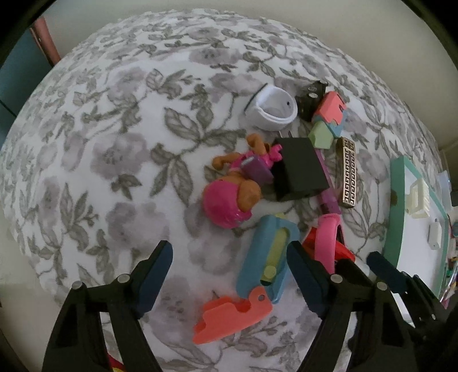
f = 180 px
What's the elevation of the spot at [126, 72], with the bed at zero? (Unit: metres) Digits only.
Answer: 0.000
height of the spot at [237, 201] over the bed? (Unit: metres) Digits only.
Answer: 0.034
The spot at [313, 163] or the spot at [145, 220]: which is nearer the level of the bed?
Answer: spot at [145, 220]
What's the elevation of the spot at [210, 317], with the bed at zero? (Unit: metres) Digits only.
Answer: 0.021
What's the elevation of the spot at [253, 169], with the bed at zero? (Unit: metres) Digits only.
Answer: 0.031
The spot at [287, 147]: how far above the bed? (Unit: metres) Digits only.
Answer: 0.026
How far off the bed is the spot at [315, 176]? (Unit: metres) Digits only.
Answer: 0.028
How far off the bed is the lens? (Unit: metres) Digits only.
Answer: 0.149
